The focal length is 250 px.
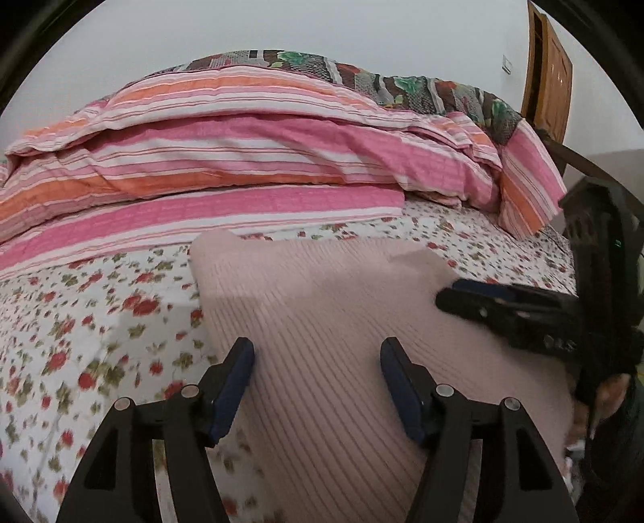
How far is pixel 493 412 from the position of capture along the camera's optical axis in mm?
62

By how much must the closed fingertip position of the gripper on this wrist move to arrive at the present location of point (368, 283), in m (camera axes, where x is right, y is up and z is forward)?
(0.039, 0.032, 0.055)

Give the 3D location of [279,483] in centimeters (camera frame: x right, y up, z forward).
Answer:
(-1.6, -8.4, 7.6)

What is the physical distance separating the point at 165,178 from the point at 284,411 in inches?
13.14

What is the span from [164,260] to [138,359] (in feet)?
0.43

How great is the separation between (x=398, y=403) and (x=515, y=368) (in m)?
0.10

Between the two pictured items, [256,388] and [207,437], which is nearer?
[207,437]

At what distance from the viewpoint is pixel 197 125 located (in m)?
0.26

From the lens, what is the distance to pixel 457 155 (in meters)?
0.40

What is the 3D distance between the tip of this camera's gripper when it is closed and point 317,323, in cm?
1.6

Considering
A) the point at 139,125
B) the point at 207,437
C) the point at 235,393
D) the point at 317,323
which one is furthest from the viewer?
the point at 139,125

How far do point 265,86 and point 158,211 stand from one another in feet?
0.78

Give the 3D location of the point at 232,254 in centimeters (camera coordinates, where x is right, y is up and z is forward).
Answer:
(-7.1, 2.1, 19.6)

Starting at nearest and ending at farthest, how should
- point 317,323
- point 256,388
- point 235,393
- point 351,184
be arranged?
point 235,393 → point 256,388 → point 317,323 → point 351,184

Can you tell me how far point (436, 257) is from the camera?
0.23m

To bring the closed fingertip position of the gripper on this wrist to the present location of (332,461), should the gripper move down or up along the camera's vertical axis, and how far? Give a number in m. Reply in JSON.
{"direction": "down", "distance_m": 0.037}

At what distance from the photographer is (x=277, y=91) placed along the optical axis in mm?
278

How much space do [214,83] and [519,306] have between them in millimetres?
433

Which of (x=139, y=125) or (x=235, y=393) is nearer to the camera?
(x=235, y=393)

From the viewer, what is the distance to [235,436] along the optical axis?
112 mm

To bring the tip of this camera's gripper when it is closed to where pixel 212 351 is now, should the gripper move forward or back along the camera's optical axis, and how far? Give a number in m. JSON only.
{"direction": "forward", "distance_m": 0.028}

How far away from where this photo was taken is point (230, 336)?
133mm

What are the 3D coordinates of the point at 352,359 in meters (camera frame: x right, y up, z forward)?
(0.018, -0.041, 0.122)

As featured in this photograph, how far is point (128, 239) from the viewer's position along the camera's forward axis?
240 mm

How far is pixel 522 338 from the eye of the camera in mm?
102

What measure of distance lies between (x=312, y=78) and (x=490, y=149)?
443mm

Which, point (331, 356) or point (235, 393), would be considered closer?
point (235, 393)
